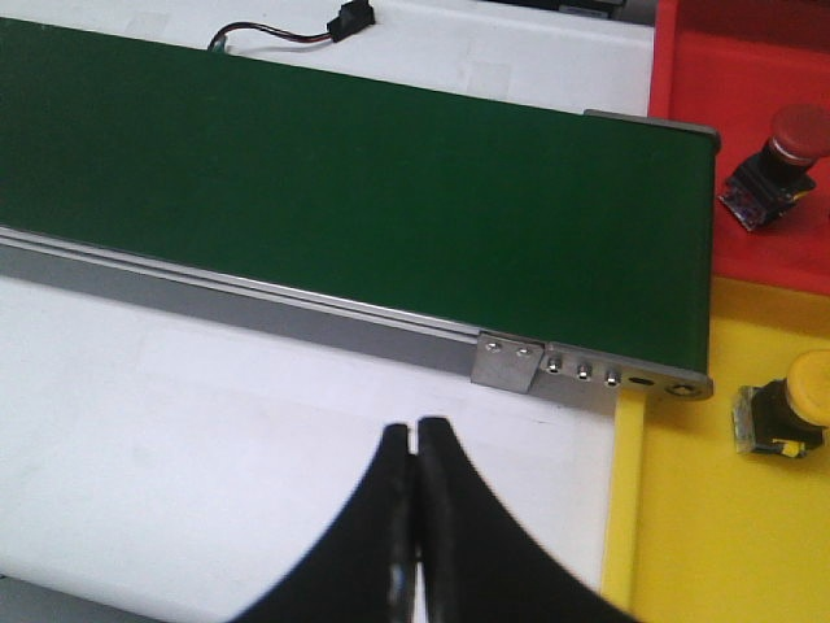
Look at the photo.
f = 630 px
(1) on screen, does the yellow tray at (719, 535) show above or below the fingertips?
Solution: Below
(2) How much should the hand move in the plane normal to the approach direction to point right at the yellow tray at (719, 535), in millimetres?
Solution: Right by 156 mm / down by 159 mm
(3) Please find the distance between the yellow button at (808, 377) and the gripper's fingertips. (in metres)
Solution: 0.253 m
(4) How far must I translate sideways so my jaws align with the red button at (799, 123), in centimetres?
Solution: Right by 21.7 cm
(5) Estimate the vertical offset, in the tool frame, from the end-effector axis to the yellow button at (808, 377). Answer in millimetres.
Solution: Down by 67 mm
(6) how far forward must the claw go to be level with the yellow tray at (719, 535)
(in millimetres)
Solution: 165 mm
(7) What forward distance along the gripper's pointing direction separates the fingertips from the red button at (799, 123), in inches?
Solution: 10.7 in
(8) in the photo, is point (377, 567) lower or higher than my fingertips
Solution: Lower
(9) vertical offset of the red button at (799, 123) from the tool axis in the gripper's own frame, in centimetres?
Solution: Up by 3.6 cm
